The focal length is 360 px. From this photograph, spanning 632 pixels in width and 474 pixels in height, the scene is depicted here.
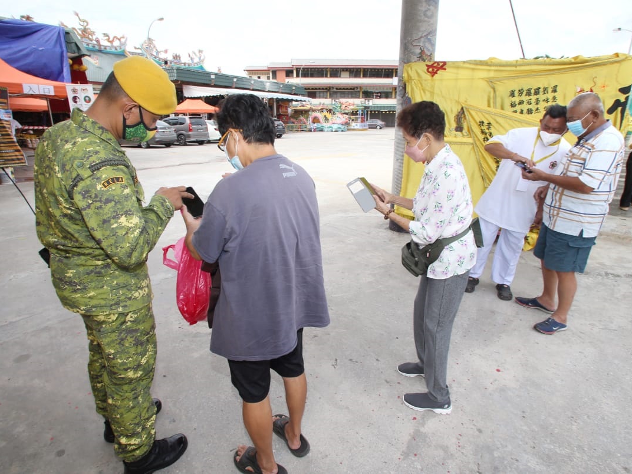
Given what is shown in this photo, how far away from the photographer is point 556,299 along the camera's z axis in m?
3.44

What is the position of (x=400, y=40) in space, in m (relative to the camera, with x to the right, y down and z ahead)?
(1.12, -2.61, 4.76)

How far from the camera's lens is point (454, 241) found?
6.15 feet

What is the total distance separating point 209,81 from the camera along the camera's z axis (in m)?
28.8

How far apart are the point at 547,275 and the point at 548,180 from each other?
0.95 metres

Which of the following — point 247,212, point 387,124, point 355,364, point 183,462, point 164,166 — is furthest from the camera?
point 387,124

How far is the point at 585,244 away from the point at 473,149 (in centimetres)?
228

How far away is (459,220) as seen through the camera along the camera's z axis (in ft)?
6.08

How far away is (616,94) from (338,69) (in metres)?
57.7

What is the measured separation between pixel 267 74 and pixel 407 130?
216 ft

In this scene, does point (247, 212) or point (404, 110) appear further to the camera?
point (404, 110)

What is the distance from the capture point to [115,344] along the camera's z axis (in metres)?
1.48

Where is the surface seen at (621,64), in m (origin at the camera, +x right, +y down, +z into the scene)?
(3.35, -1.89, 3.91)

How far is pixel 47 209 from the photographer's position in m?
1.41

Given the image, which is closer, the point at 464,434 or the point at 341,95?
the point at 464,434

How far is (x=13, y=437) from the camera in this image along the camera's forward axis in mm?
1926

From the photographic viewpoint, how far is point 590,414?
2089 mm

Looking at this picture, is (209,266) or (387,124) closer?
(209,266)

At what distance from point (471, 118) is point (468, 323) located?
2.82 metres

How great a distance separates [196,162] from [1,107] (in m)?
5.60

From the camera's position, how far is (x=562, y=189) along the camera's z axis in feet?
9.06

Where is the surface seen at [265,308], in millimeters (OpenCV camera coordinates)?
(-203, 282, 1426)

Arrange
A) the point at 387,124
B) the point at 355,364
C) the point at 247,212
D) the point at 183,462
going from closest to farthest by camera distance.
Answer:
the point at 247,212
the point at 183,462
the point at 355,364
the point at 387,124
